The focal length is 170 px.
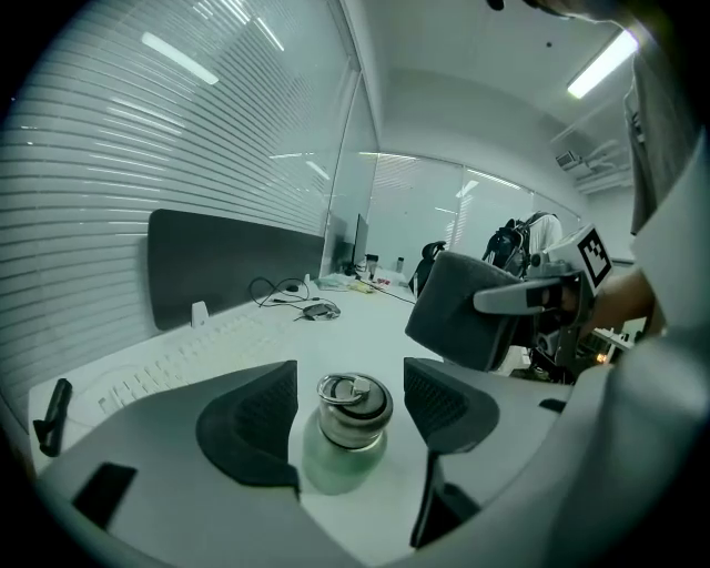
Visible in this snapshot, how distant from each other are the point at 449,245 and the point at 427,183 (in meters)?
0.892

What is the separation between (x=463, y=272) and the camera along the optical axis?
0.584 ft

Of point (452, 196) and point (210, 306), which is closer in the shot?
point (210, 306)

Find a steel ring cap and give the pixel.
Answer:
(350, 427)

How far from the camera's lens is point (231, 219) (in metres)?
0.346

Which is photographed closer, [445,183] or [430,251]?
[430,251]

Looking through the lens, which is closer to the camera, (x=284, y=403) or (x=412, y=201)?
(x=284, y=403)

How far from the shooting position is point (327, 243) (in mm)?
1074

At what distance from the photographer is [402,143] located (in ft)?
6.190

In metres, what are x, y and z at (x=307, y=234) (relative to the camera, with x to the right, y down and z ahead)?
(-0.216, -0.223, 0.747)

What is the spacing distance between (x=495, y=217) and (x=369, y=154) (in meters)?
1.887

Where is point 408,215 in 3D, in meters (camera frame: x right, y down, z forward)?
(0.723, -0.885, 2.074)

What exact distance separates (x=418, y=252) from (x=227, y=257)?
7.022 ft

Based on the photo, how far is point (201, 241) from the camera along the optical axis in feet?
0.932

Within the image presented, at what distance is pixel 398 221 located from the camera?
211.0 cm

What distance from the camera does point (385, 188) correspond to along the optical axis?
6.783ft

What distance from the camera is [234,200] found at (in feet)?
1.248

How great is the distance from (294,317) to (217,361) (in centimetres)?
25.9
